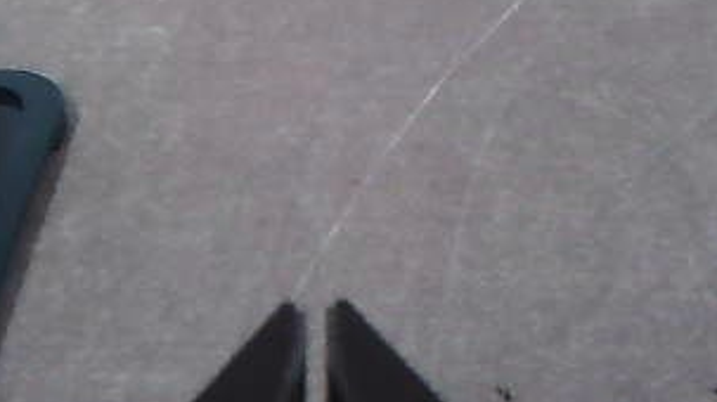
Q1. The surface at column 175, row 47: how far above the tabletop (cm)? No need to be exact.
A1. 0 cm.

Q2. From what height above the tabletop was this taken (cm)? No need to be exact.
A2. 21 cm.

